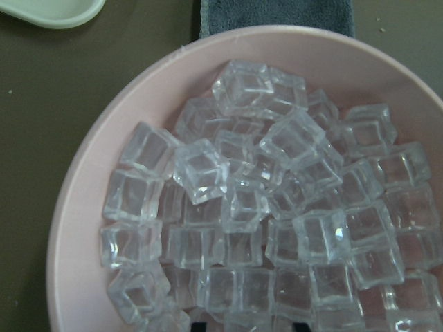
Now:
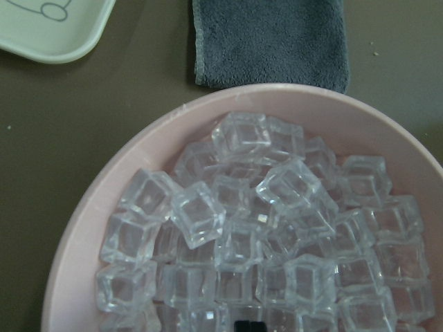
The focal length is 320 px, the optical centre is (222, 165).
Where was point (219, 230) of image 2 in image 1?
[223, 188]
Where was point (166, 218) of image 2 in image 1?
[169, 176]
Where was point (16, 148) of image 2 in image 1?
[18, 113]
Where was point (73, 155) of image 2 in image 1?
[75, 121]
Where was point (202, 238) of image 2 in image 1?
[206, 195]
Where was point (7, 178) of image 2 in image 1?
[8, 142]
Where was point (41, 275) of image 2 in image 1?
[41, 241]
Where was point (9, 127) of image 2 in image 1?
[10, 92]
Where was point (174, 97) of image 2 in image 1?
hidden
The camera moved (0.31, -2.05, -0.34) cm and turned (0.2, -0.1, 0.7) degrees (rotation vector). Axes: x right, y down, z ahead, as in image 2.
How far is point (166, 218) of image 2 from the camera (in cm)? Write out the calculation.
Match in image 1: (169, 176)
Lens distortion: small
With the camera's turn undone = (169, 176) rotated by (-0.2, 0.1, -0.7) degrees = (170, 178)
Disparity in y = 178 − 218 = -40 px
Pixels from centre = 178 − 165 = 13 px
Depth = (focal length × move down − pixels from centre × move ahead) / disparity = (320 × (-2.05) − 13 × (-0.34)) / (-40) = (-656 − (-4.42)) / (-40) = -651.58 / (-40) = 16.3 cm
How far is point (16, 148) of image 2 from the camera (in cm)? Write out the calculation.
Match in image 1: (18, 113)
Lens distortion: small
With the camera's turn undone = (18, 113) rotated by (-0.2, 0.1, -0.7) degrees = (18, 117)
Disparity in y = 117 − 148 = -31 px
Pixels from centre = 117 − 165 = -48 px
Depth = (focal length × move down − pixels from centre × move ahead) / disparity = (320 × (-2.05) − (-48) × (-0.34)) / (-31) = (-656 − 16.32) / (-31) = -672.32 / (-31) = 21.7 cm
